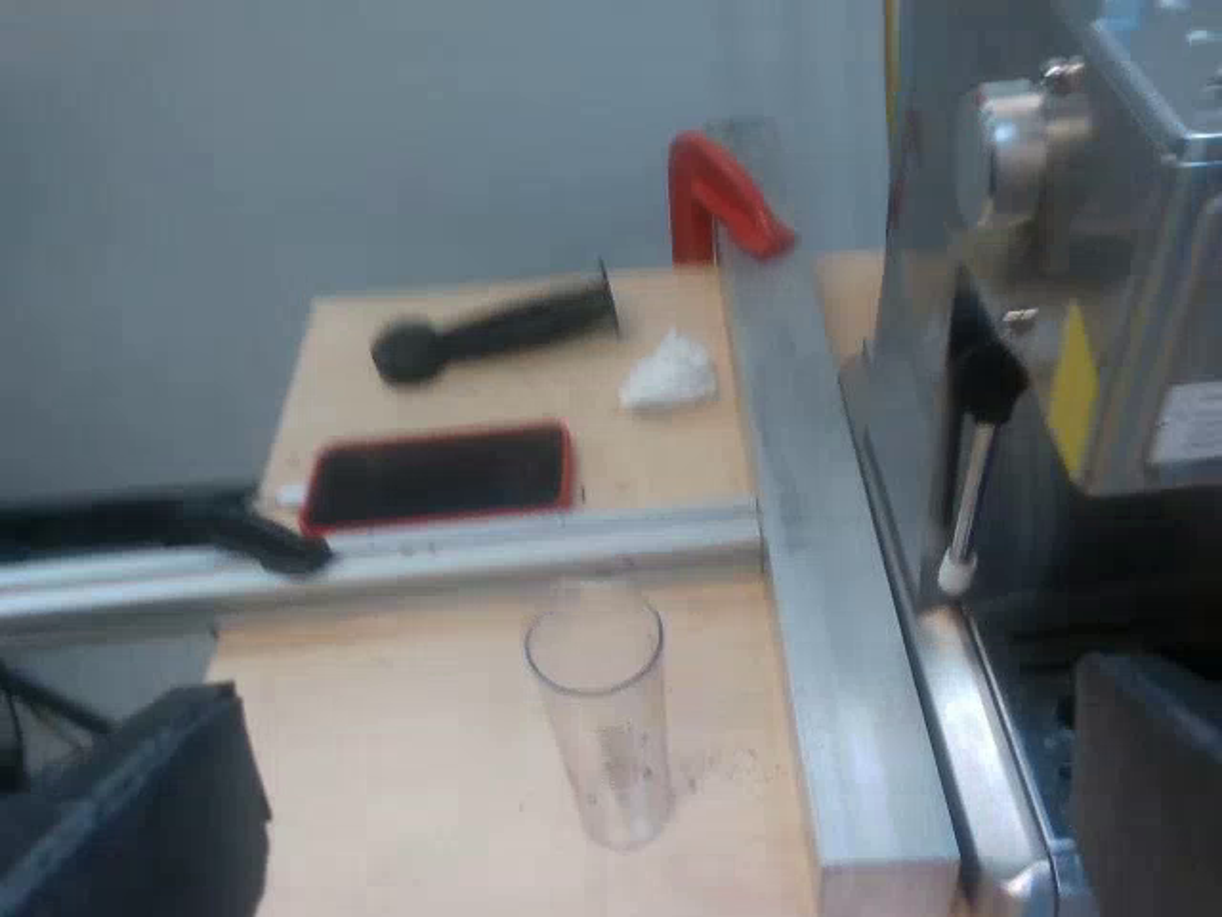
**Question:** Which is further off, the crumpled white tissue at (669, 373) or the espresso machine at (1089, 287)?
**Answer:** the crumpled white tissue

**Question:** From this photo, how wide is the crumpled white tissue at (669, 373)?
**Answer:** 0.050m

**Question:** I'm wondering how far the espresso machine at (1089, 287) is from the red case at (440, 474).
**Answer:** 0.415m

